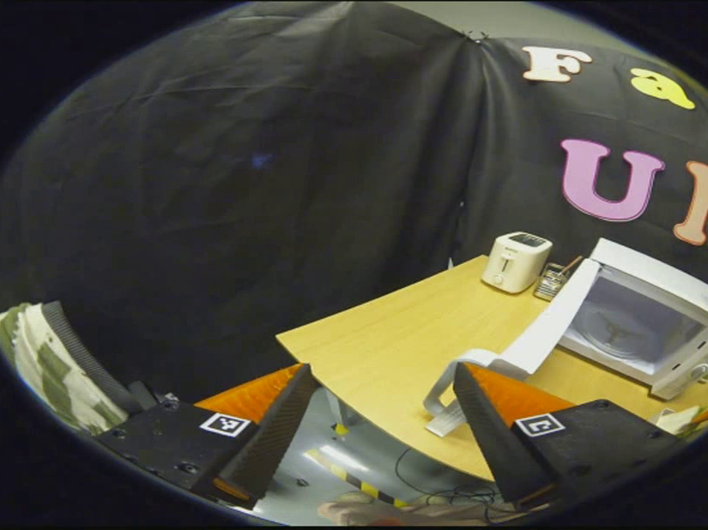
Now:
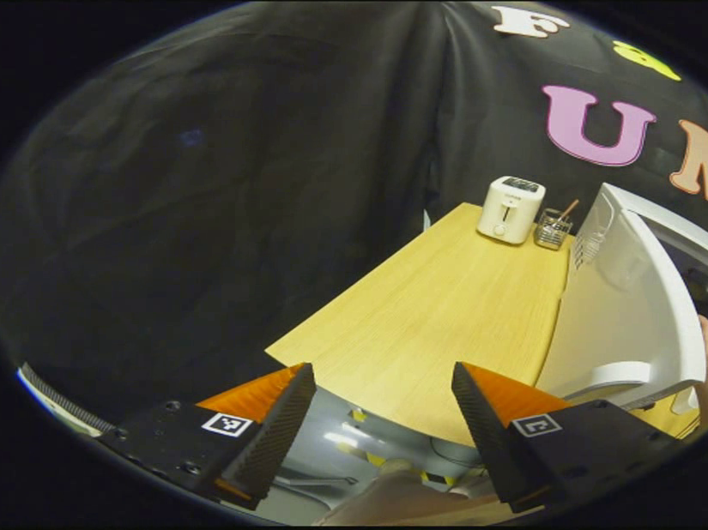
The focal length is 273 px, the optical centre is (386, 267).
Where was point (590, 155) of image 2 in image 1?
[599, 211]
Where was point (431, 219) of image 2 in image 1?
[453, 266]
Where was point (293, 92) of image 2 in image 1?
[338, 149]
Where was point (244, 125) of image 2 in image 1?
[299, 172]
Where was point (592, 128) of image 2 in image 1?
[603, 182]
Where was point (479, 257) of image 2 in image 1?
[475, 299]
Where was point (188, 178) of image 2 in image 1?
[253, 204]
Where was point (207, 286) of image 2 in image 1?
[250, 285]
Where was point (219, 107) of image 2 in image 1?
[282, 155]
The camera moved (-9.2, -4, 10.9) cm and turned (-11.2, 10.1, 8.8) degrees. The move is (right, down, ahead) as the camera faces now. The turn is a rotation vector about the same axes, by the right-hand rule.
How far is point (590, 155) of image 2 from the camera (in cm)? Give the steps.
Same point in image 1: (599, 211)
Lens distortion: too large to triangulate
Depth: about 51.9 cm
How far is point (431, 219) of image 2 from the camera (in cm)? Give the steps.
Same point in image 1: (453, 266)
Lens distortion: too large to triangulate
Depth: about 91.0 cm
